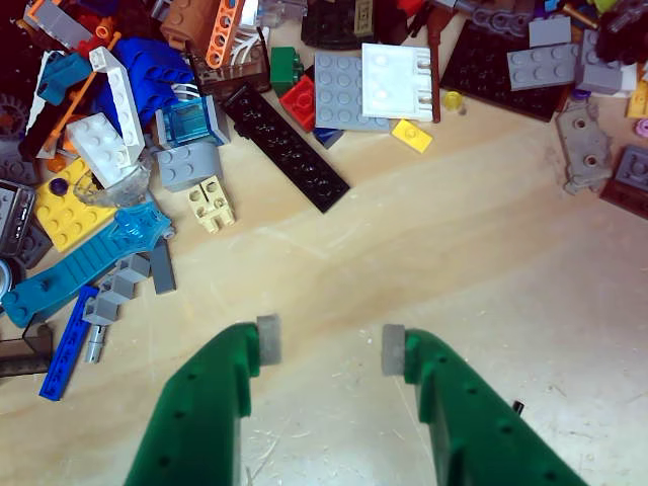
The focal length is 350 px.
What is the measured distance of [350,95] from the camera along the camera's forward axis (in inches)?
7.19

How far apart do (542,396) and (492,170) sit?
11.0 centimetres

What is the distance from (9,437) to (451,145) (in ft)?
0.930

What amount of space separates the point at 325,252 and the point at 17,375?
0.177 meters

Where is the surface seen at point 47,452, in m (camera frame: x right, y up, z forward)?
(-0.144, -0.107, 0.181)

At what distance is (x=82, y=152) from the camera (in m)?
0.183

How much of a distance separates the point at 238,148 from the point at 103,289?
102 mm

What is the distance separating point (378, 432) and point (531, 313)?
92 millimetres

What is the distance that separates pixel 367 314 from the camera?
17.5 cm

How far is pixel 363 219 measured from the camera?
7.20 inches

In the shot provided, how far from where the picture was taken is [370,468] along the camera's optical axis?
0.165m

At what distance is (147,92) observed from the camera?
0.177 meters

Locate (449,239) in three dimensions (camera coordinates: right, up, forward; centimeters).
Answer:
(6.4, 0.4, 17.7)

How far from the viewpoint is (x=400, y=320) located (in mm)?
174

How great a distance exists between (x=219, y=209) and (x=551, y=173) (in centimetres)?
16.9

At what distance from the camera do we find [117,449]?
0.177m

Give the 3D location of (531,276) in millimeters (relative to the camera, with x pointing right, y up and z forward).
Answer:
(101, -14, 170)

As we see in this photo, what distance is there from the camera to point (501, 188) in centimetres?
17.8
